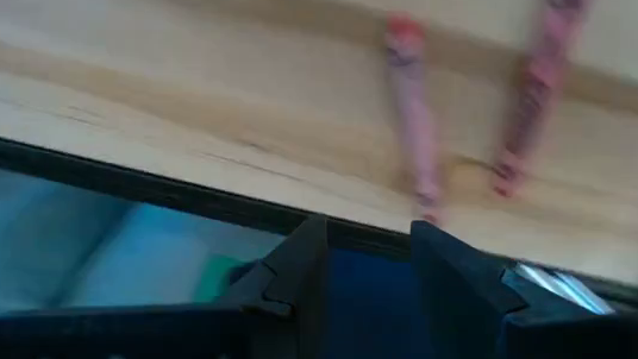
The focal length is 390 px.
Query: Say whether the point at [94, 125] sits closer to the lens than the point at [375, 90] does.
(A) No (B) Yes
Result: (A) No
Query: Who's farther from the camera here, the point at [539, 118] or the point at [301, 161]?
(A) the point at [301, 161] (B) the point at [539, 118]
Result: (A) the point at [301, 161]
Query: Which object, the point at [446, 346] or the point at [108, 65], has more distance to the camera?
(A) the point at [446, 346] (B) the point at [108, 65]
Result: (B) the point at [108, 65]
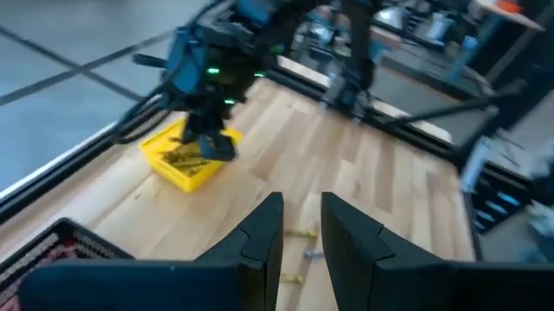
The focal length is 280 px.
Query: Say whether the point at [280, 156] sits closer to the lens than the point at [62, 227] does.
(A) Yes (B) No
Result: (B) No
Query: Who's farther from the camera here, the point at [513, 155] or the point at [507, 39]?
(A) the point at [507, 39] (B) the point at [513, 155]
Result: (A) the point at [507, 39]
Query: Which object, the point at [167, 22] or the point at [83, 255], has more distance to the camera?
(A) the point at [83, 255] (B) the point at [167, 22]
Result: (B) the point at [167, 22]
